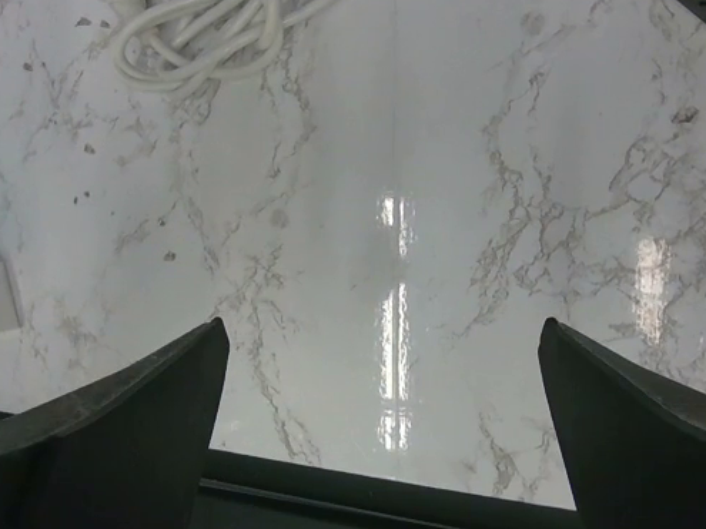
Prompt: need distance the spot at (652,458) to the spot at (525,302)
Use centimeters.
Response: Around 24.3 centimetres.

Prompt: Tell me the distance between the camera and the spot at (568,280). Use centimeters.
Response: Its depth is about 31.1 centimetres.

Prompt: Does the camera see the spot at (89,263) from a shorter distance than the spot at (514,512)? (Y/N)
Response: N

Prompt: depth from camera for the spot at (525,302)
Use centimeters.
Response: 32.1 centimetres from the camera.

Prompt: Of the spot at (652,458) and the spot at (459,484), which has the smaller depth?
Response: That's the spot at (652,458).

Prompt: What's the depth to the spot at (24,491)? Use centimeters.
Response: The camera is 7.1 centimetres from the spot at (24,491).

